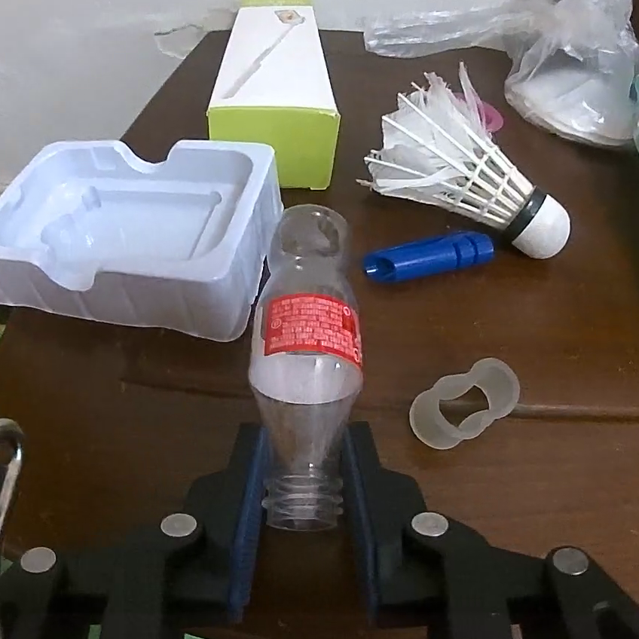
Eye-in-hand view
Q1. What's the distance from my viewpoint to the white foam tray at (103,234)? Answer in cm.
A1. 18.2 cm.

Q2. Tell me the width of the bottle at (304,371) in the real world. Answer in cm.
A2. 2.8 cm.

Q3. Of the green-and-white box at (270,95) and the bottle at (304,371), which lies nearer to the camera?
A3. The bottle.

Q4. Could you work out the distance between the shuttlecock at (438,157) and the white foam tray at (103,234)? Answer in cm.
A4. 13.9 cm.

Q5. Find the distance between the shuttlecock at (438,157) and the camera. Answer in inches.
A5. 6.2 in.

